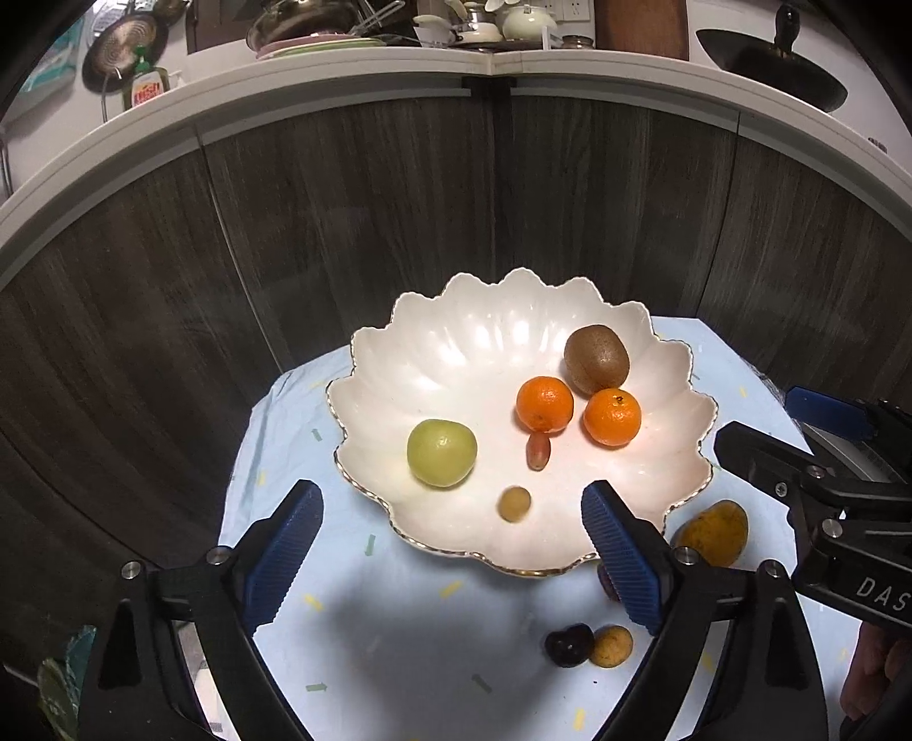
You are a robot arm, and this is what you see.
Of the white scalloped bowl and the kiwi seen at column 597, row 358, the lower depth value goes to the kiwi.
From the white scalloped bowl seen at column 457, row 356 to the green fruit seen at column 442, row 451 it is 131 mm.
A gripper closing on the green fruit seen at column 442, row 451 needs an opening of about 47 mm.
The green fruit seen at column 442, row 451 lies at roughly 221 mm from the camera.
